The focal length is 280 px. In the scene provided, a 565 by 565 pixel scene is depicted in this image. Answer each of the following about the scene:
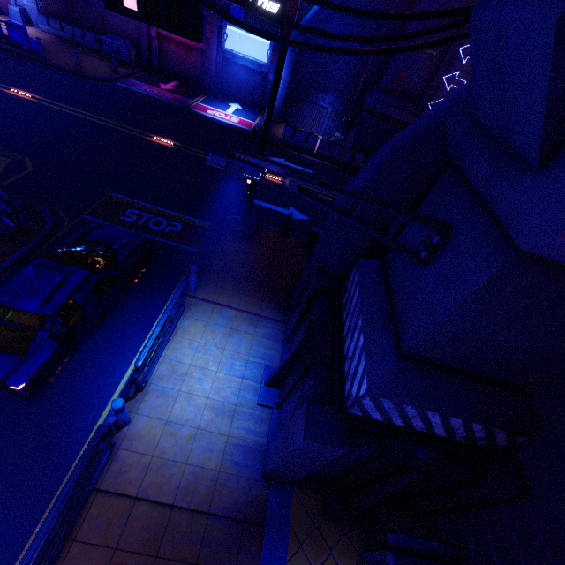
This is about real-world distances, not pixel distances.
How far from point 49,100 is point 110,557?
20.2 meters

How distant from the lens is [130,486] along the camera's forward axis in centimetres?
543

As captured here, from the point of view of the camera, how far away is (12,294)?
570 centimetres

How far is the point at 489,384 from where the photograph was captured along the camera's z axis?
4.11 m

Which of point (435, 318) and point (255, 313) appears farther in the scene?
point (255, 313)

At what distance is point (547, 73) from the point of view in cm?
195

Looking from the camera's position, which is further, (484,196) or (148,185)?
(148,185)

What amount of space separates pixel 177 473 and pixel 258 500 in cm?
174

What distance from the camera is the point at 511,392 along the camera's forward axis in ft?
13.5

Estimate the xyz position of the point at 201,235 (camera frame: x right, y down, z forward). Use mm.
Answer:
(-3192, -1866, 11164)

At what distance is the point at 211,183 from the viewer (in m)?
14.0

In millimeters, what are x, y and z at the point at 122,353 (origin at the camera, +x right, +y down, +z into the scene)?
(-4119, 1827, 7262)

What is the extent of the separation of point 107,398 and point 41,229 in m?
6.18

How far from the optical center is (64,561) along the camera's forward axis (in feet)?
15.1

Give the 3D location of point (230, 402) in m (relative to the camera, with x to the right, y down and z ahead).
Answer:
(-1.28, 2.96, 6.99)

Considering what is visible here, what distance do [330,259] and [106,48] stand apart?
26.5m

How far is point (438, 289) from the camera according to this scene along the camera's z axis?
11.7 feet

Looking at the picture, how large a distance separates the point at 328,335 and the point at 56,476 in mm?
5895

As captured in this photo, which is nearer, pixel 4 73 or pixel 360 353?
pixel 360 353

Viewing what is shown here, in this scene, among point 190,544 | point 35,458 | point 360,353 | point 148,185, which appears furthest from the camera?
point 148,185

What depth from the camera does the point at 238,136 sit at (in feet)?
61.8

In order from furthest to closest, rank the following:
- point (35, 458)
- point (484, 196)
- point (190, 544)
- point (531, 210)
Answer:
1. point (35, 458)
2. point (190, 544)
3. point (484, 196)
4. point (531, 210)

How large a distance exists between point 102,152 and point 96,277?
964cm
